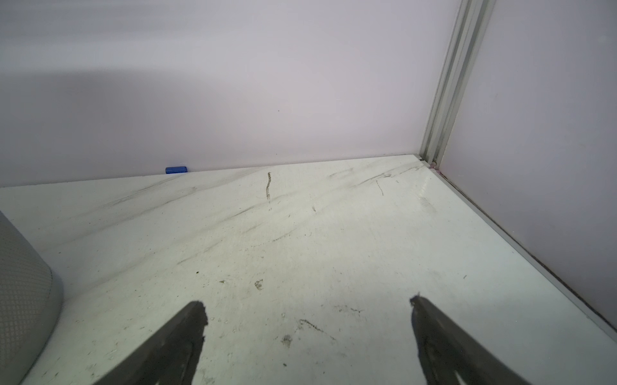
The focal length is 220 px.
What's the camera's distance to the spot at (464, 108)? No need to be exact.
around 37 cm

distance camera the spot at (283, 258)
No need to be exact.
around 24 cm

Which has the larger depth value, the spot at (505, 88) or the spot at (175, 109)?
the spot at (175, 109)

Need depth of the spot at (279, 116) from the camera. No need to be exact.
around 39 cm

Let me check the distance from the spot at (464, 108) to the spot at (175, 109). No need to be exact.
around 49 cm

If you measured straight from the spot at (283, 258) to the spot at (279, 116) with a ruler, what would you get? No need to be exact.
around 25 cm

